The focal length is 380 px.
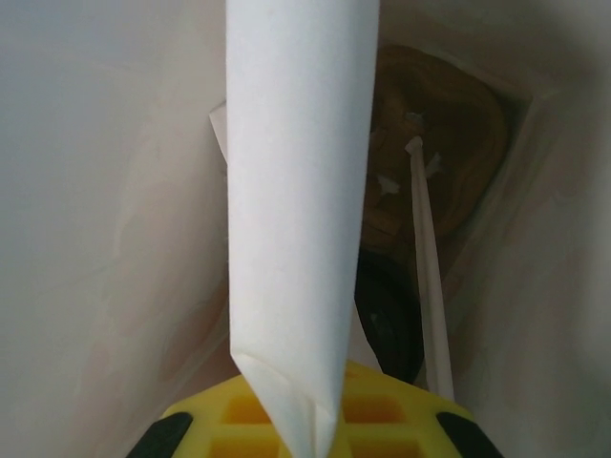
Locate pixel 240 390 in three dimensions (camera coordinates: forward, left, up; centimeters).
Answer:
(7.0, 1.3, -3.0)

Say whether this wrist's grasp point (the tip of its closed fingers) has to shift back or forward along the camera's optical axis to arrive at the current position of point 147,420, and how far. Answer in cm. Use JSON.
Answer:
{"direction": "forward", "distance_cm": 6.6}

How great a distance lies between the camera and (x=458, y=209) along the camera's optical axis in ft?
0.776

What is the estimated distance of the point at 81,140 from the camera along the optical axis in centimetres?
7.4

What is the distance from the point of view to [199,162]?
12.0 centimetres

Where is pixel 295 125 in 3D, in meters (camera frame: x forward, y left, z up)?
(0.049, 0.001, 0.014)

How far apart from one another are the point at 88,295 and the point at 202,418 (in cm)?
5.2

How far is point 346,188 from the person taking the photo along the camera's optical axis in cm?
5.0

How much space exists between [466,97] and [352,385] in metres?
0.210

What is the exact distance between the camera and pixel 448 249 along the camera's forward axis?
0.247m

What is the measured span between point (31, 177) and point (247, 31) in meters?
0.048

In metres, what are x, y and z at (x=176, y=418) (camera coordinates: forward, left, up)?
(0.061, 0.021, -0.030)

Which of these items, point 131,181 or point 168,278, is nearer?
point 131,181

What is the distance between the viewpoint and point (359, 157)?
0.051m

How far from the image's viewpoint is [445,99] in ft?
0.764

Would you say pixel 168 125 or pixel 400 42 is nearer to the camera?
pixel 168 125

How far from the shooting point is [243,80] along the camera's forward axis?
0.051 m

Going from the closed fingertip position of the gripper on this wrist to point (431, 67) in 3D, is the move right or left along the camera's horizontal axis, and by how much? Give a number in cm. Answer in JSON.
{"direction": "right", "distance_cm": 7.5}

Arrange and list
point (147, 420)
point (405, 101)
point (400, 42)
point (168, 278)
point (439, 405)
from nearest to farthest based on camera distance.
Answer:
point (439, 405)
point (168, 278)
point (147, 420)
point (400, 42)
point (405, 101)

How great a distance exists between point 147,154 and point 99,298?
4.0 cm

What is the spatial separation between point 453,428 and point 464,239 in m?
0.198

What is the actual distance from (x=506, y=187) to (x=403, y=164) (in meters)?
0.074

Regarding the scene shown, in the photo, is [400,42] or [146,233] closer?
[146,233]

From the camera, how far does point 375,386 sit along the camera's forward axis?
0.234 ft

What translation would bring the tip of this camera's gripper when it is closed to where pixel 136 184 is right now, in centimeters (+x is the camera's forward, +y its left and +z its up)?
(0.2, 4.5, 4.7)

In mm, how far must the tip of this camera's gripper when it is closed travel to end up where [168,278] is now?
66

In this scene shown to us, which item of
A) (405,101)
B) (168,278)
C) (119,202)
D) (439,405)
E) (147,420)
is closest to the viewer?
(439,405)
